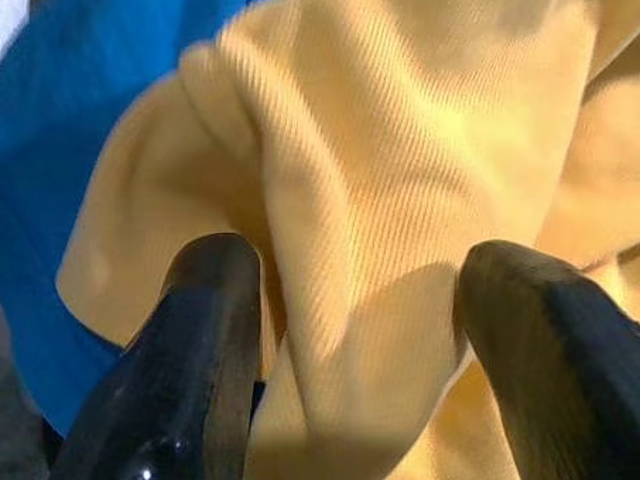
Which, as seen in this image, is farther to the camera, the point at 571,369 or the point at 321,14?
the point at 321,14

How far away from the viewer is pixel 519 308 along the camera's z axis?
80 mm

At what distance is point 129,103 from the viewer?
11.5 cm

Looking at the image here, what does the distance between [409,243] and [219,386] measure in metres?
0.046

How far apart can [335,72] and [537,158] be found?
0.047 metres

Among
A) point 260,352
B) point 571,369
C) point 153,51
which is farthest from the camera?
point 153,51

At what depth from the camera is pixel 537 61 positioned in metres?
0.115

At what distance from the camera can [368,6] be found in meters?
0.104

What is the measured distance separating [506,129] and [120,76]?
79 millimetres

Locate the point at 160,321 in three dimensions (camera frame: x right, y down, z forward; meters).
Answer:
(-0.019, 0.010, 0.070)

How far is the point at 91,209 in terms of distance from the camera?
11.5 centimetres

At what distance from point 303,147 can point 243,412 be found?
43 mm

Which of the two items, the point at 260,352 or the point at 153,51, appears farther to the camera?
the point at 153,51

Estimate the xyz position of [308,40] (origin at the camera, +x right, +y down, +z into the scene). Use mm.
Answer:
(-2, -37, 105)

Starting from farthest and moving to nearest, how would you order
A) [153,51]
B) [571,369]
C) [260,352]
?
[153,51] → [260,352] → [571,369]

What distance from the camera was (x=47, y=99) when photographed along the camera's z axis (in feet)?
0.393

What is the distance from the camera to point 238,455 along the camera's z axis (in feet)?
0.242

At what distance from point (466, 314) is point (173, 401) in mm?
53

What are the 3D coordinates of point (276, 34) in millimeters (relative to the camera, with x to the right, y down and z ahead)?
(-8, -38, 107)

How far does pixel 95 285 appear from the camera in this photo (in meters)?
0.117

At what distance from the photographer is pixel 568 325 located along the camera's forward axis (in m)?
0.070

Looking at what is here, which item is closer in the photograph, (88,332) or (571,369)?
(571,369)

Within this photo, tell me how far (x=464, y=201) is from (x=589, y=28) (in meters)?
0.050
